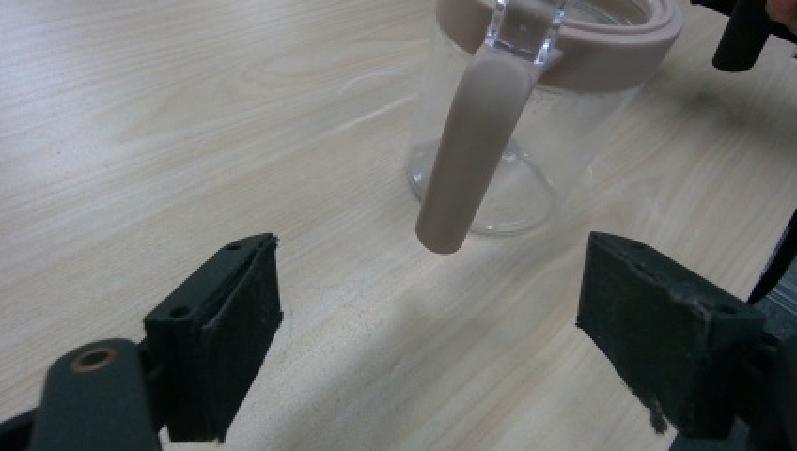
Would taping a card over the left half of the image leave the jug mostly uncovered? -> yes
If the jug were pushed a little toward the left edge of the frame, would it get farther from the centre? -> no
